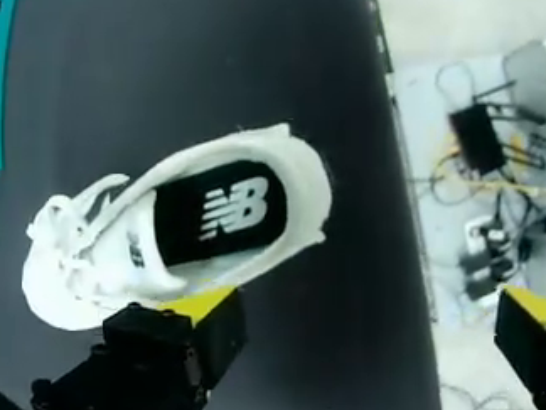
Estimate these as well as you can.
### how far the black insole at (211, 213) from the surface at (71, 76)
Roughly 20.2 centimetres in a straight line.

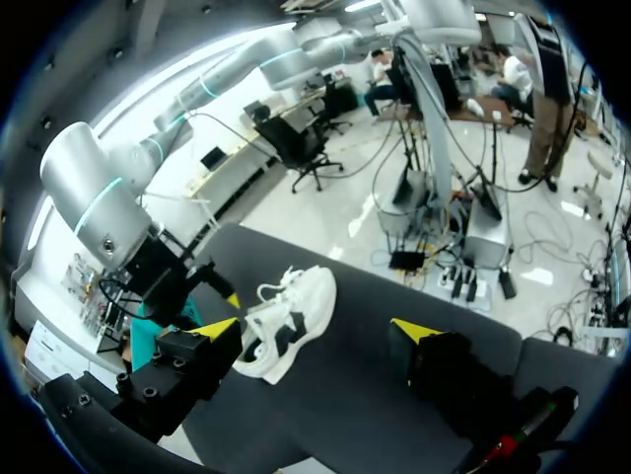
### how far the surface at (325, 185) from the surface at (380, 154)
Roughly 75.4 centimetres in a straight line.

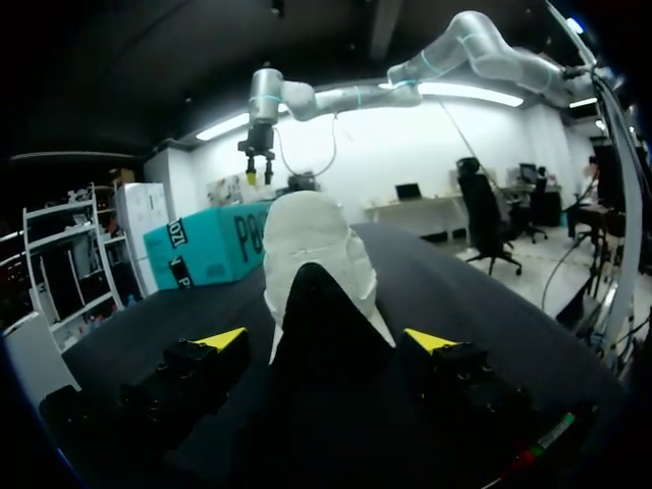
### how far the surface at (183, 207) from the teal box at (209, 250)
Roughly 344.1 centimetres in a straight line.

